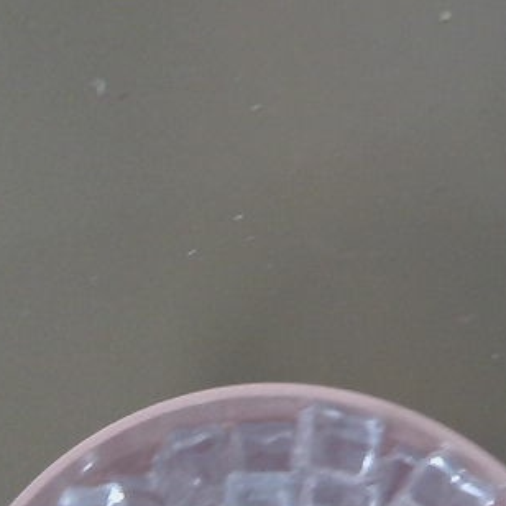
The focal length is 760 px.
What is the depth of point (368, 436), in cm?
23.4
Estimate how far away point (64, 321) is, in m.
0.321
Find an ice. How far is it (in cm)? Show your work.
Location: (337, 442)
Edge pixels: (298, 435), (378, 447)
Span in the image = √((378 − 298)² + (447 − 435)²) = 81 px
True span ≈ 2.5 cm
Depth = focal length × true span / span in the image = 760 × 2.5 / 81 = 23.5 cm
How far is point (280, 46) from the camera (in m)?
0.332
